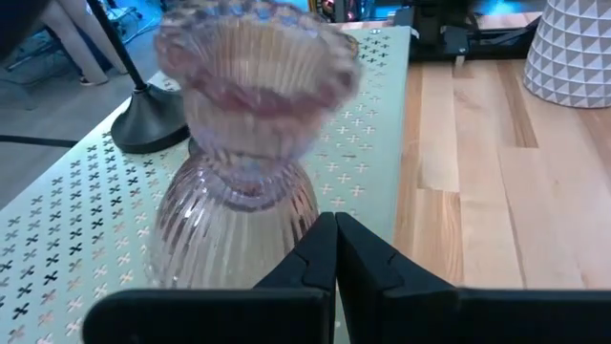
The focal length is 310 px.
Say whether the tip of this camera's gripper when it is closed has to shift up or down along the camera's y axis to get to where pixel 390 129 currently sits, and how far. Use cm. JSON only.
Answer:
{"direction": "up", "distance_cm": 4.6}

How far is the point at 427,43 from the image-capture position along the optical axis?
517 millimetres

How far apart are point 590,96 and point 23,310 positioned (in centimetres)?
55.5

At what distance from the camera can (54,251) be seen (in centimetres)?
16.0

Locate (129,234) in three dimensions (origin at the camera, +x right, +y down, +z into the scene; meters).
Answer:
(-0.093, 0.031, 0.160)

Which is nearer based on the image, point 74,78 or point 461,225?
point 461,225

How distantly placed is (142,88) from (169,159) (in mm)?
55

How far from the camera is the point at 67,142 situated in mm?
2249

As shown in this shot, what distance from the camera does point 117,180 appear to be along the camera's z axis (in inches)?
7.63

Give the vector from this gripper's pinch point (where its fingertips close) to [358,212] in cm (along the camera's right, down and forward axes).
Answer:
(1.4, -0.2, 3.5)

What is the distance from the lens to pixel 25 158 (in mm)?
2189

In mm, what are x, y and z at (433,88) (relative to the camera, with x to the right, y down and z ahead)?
(195, -135, 476)

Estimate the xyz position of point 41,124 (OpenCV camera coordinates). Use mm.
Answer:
(-2194, -420, 2521)

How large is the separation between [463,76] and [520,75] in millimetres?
79

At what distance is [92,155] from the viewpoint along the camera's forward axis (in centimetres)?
21.8

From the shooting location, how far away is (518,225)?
0.294 m

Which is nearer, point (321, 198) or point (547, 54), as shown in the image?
point (321, 198)

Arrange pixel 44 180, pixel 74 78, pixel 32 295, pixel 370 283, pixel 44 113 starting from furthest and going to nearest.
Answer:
pixel 74 78
pixel 44 113
pixel 44 180
pixel 32 295
pixel 370 283

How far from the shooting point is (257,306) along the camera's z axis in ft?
0.115

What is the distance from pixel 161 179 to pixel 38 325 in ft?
0.289

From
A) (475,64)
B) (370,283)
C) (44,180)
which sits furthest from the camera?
(475,64)

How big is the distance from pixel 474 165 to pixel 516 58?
269mm

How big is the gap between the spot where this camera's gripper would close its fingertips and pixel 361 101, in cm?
12.4

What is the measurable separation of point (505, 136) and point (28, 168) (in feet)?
9.040

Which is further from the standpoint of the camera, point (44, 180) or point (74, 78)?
point (74, 78)

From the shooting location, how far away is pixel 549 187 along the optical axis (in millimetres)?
316

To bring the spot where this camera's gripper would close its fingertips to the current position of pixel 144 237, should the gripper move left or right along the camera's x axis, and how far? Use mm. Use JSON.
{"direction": "left", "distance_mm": 93}
